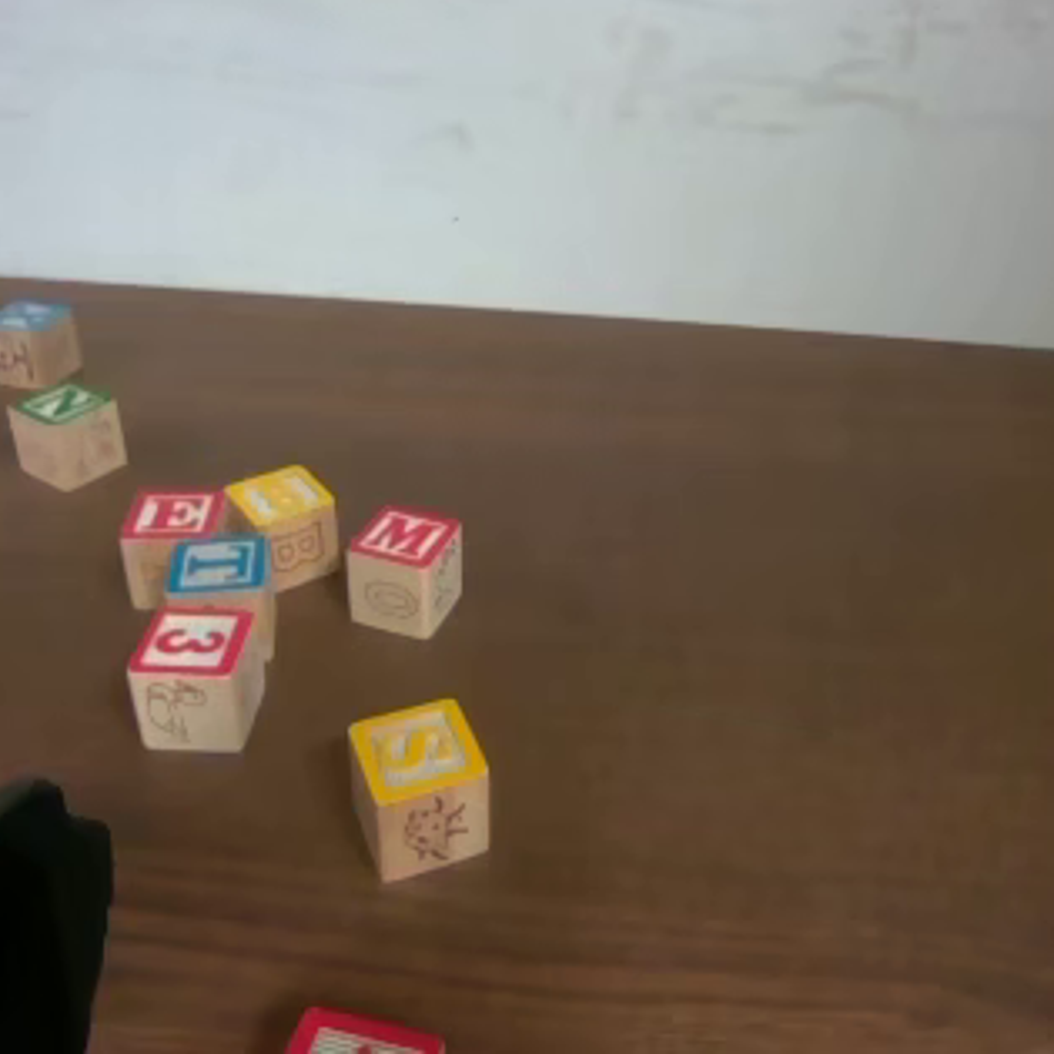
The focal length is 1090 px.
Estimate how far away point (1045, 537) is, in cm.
45.9
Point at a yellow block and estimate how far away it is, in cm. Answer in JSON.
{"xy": [413, 747], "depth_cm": 29.0}
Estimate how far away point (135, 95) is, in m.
0.577
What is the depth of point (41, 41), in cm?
56.5
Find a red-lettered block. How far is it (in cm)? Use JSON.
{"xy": [175, 516], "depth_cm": 37.6}
